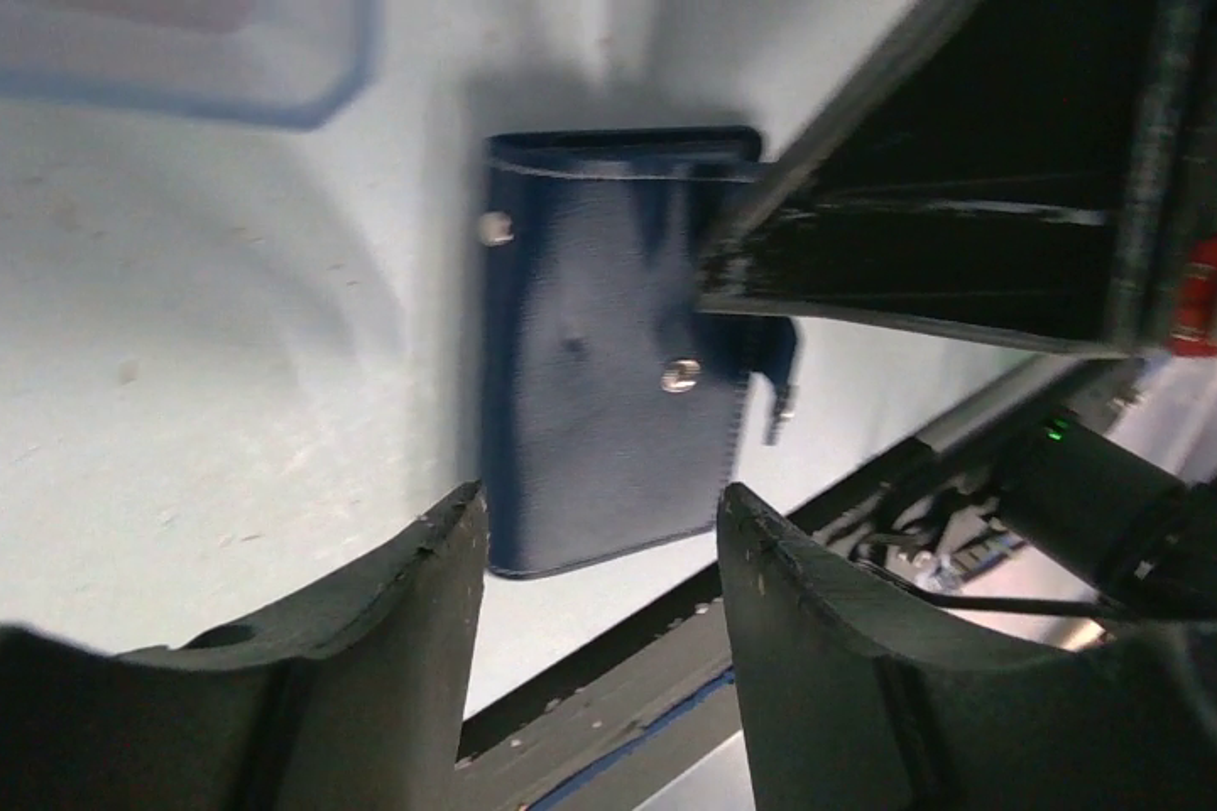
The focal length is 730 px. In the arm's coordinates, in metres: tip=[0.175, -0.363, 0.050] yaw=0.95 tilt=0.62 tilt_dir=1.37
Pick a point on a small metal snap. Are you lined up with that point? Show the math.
Small metal snap: pixel (680, 372)
Going straight down, the gripper lands at: (538, 433)
Error right in the image ≈ 0.039 m
Error up in the image ≈ 0.004 m
Image right, in the arm's axes = (cos(yaw), sin(yaw)) = (cos(0.95), sin(0.95)) = (0.582, 0.813)
Image up, in the arm's axes = (-sin(yaw), cos(yaw)) = (-0.813, 0.582)
Move = error right × image right + error up × image up = 0.039 × (0.582, 0.813) + 0.004 × (-0.813, 0.582) = (0.019, 0.034) m
New position = tip + move = (0.175, -0.363) + (0.019, 0.034) = (0.194, -0.329) m
Distance to move = √(0.019² + 0.034²) = 0.039 m
Lined up (within 0.02 m)? 0.039 ≥ 0.02, so no
